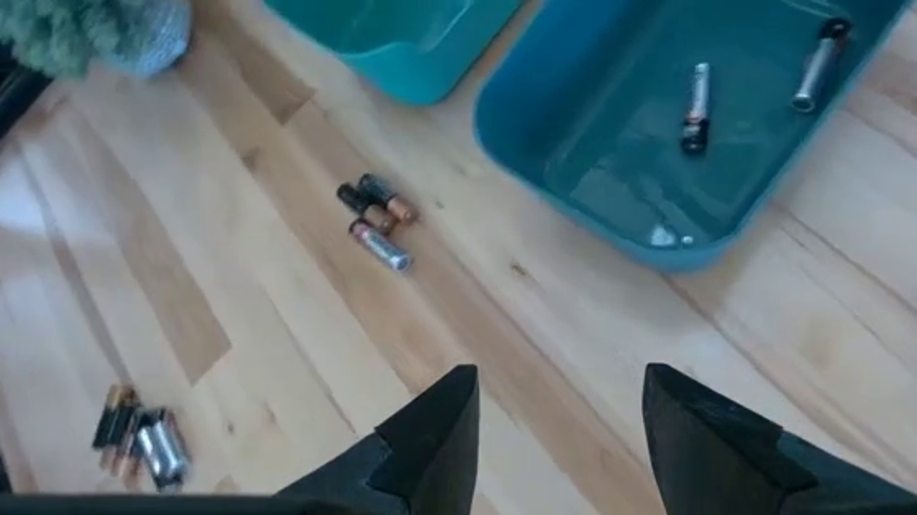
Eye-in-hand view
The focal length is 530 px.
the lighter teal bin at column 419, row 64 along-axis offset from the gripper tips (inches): 10.2
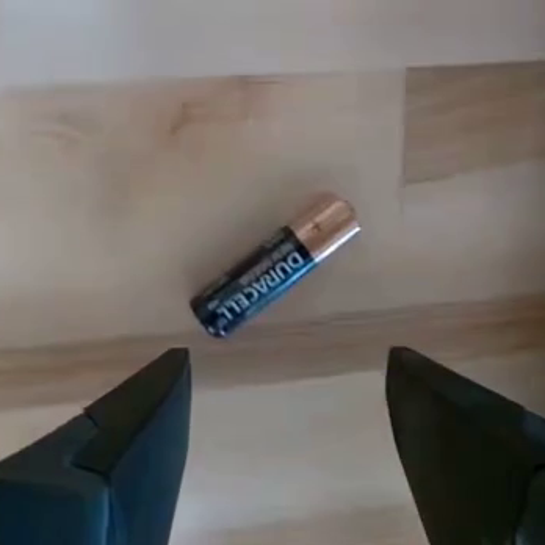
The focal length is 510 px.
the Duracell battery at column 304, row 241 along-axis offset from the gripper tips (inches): 1.4
